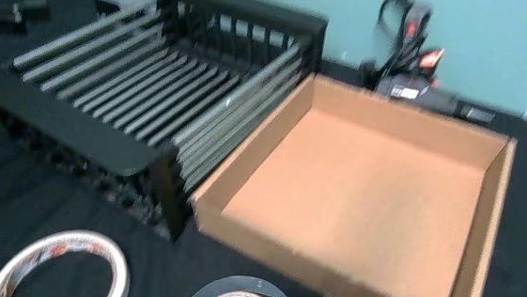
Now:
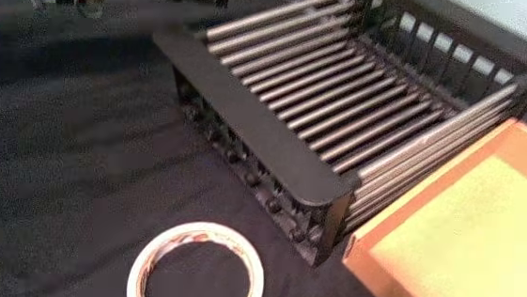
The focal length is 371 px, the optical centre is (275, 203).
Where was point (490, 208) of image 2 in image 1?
[316, 150]
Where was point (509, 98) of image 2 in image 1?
[298, 57]
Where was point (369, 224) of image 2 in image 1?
[205, 184]
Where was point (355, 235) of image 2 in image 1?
[194, 197]
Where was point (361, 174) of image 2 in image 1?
[176, 141]
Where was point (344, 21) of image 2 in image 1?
[158, 30]
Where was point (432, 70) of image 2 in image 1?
[243, 54]
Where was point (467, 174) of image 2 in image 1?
[293, 129]
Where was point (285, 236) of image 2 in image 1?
[141, 224]
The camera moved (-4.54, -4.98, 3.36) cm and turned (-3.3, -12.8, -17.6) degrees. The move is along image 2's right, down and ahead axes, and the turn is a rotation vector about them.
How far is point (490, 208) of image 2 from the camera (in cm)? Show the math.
In image 1: (316, 150)
Lens distortion: small
Without the rotation = (316, 150) rotated by (3.3, 12.8, 17.6) degrees = (422, 154)
Disparity in x = 422 - 490 = -68 px
Pixels from centre = 422 - 275 = 147 px
Depth = (focal length * move right - pixels from centre * move ahead) / disparity = (371 * (-4.54) - 147 * 3.36) / (-68) = (-1684.34 - 493.92) / (-68) = -2178.26 / (-68) = 32.0 cm
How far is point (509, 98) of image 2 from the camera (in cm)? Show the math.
In image 1: (298, 57)
Lens distortion: small
Without the rotation = (298, 57) rotated by (3.3, 12.8, 17.6) degrees = (435, 51)
Disparity in x = 435 - 509 = -74 px
Pixels from centre = 435 - 275 = 160 px
Depth = (focal length * move right - pixels from centre * move ahead) / disparity = (371 * (-4.54) - 160 * 3.36) / (-74) = (-1684.34 - 537.6) / (-74) = -2221.94 / (-74) = 30.0 cm
